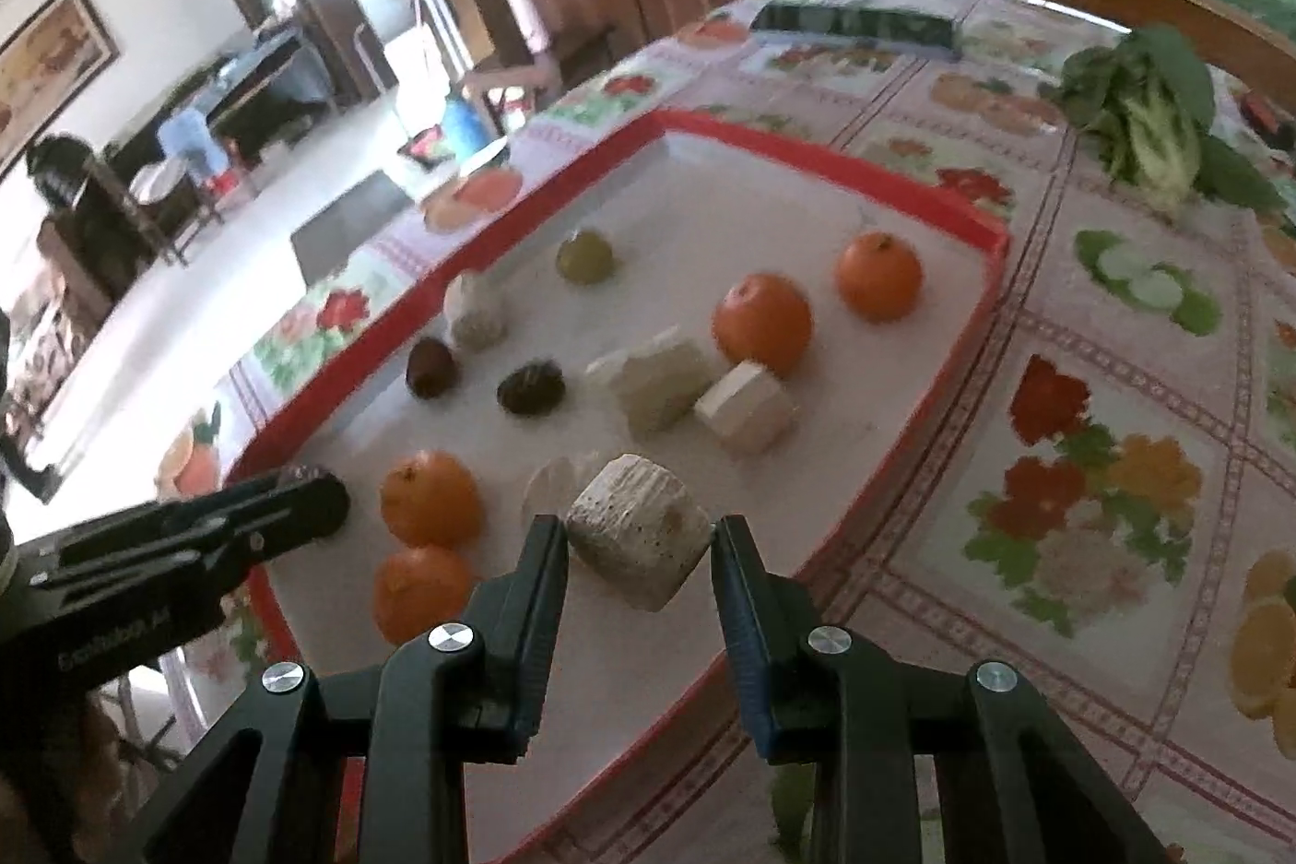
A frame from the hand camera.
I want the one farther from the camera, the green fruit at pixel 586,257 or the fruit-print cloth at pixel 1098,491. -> green fruit
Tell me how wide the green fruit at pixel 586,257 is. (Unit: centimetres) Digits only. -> 2.6
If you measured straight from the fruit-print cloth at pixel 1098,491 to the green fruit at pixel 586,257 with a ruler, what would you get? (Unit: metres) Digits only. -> 0.223
